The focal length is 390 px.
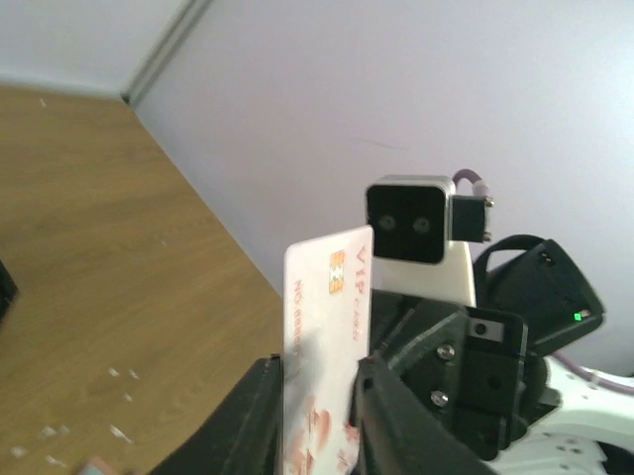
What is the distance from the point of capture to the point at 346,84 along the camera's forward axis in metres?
0.652

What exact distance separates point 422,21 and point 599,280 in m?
0.481

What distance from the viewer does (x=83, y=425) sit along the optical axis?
1.186 feet

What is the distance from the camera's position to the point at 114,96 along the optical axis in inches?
28.83

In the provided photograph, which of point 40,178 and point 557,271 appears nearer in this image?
point 557,271

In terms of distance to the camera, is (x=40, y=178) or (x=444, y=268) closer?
(x=444, y=268)

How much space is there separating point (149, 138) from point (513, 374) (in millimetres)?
733

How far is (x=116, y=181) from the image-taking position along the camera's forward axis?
1.947 feet

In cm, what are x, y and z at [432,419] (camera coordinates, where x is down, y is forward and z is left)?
(2.8, 6.1, -1.9)

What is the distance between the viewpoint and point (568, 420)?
0.318 metres

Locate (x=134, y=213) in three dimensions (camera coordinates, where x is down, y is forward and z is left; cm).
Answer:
(-4.3, 58.1, 27.2)

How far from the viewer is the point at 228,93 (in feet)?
2.386

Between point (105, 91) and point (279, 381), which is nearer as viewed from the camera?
point (279, 381)

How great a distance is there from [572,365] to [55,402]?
47.4 cm

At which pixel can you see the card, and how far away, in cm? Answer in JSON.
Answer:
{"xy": [327, 306], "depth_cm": 10.1}

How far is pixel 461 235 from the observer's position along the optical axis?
0.185 metres

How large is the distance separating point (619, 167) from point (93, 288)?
0.720 meters

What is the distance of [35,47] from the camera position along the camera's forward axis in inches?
22.31
